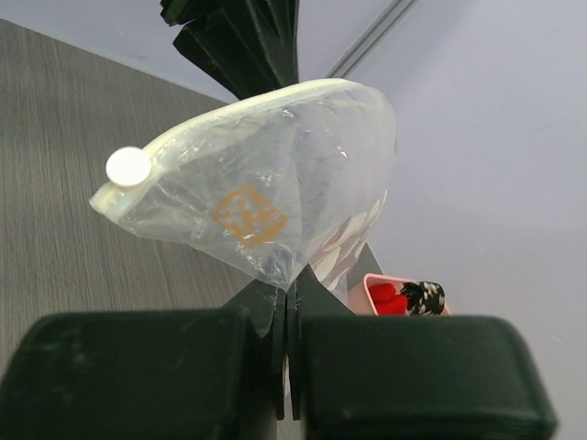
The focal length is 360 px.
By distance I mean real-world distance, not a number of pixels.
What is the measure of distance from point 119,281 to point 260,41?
0.282 m

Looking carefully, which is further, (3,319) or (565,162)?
(565,162)

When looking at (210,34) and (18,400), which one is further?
(210,34)

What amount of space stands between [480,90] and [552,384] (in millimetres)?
495

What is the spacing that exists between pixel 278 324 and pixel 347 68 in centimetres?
84.1

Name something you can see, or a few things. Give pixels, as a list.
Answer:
- bag (266, 192)

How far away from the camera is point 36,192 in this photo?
0.364 m

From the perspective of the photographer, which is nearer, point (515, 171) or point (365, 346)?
point (365, 346)

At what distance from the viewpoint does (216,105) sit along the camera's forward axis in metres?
0.695

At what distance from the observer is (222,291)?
0.447 meters

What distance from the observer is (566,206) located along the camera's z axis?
1.770 feet

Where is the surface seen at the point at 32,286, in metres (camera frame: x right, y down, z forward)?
(-0.232, 0.059, 0.314)

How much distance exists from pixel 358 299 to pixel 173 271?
0.852ft

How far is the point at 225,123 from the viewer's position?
0.123 m

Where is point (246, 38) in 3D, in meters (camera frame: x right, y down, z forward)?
(-0.029, -0.108, 0.212)

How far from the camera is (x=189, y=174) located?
0.371 feet

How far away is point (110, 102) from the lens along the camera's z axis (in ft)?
1.671

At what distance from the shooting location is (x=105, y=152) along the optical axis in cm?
45.1
